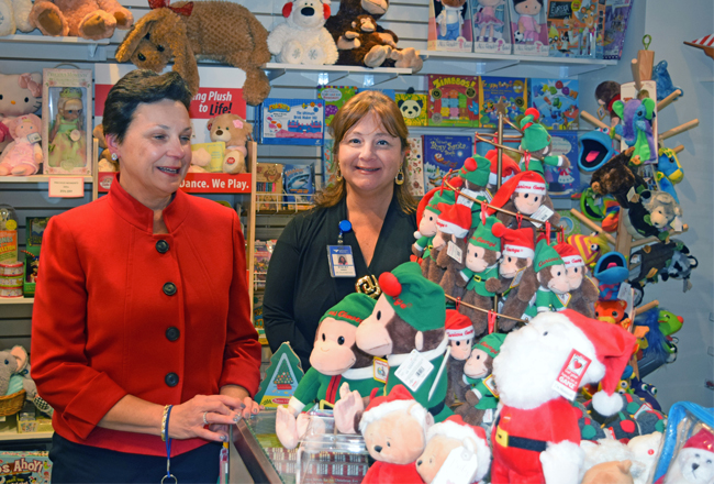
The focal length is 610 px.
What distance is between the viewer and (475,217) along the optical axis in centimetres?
151

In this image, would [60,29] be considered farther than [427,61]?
No

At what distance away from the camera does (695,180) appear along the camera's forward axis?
3.61 metres

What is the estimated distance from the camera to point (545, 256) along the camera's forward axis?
1.44 meters

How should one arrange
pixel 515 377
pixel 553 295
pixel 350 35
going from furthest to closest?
pixel 350 35 → pixel 553 295 → pixel 515 377

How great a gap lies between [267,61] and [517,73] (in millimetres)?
1754

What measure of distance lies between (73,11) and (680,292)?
12.4 feet

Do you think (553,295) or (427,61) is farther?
(427,61)

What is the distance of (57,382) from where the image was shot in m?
1.36

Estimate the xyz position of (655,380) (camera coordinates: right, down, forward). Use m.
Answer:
(1.81, 0.83, 3.67)

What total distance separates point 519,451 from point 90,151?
9.13ft

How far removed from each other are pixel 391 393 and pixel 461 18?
9.94 ft

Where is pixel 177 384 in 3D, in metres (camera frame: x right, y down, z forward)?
(-0.43, 0.34, 1.47)

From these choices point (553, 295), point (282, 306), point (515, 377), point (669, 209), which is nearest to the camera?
point (515, 377)

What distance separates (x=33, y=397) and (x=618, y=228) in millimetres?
3091

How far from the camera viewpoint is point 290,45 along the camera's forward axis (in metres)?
3.36

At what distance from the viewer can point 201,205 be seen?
1645mm

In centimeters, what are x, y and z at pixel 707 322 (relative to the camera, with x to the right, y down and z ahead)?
(211, 49, 364)

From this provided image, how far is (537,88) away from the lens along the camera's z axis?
3.95 m

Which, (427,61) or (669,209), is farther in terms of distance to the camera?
(427,61)

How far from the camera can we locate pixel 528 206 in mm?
1454

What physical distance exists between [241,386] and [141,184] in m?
0.57

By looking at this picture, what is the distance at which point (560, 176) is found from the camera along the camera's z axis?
12.9 ft
